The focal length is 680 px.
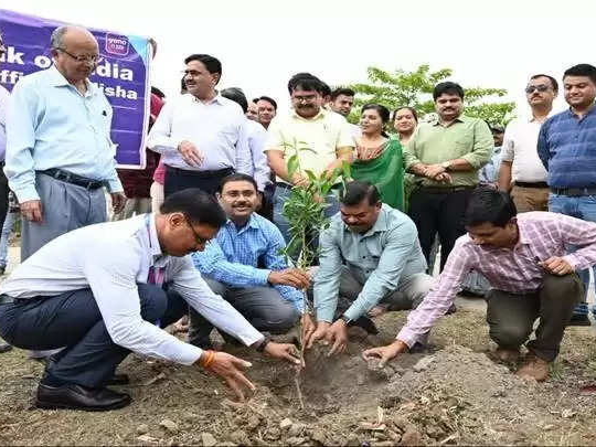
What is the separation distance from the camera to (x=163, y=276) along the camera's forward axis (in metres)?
3.46

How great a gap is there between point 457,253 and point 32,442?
228 centimetres

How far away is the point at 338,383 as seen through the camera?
384 cm

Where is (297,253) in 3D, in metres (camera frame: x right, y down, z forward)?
(0.00, 0.23, 5.21)

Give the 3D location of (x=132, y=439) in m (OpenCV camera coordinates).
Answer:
(-0.67, 0.89, 2.78)

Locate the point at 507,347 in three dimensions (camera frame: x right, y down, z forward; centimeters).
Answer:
(126, 74, 404)

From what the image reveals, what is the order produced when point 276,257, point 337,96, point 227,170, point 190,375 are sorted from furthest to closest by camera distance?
point 337,96, point 227,170, point 276,257, point 190,375

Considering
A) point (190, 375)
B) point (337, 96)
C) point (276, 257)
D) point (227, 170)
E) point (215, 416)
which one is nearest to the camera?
point (215, 416)

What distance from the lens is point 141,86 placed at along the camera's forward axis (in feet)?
21.5

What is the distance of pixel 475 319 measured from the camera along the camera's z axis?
5.33m

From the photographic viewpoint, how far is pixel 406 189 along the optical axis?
6.31 m

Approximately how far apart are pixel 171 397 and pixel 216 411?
1.07ft

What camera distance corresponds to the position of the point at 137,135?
6.51 meters

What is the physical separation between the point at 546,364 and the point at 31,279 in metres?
2.78

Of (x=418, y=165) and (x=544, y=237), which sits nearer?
(x=544, y=237)

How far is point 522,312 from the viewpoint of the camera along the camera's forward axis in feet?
13.0

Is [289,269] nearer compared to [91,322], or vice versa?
[91,322]

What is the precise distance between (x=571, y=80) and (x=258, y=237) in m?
2.66

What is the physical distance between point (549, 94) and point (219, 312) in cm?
392

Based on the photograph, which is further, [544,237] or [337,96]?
[337,96]

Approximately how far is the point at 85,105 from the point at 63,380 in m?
1.75

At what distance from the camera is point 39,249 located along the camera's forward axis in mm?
3633

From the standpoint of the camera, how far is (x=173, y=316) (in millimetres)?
3964
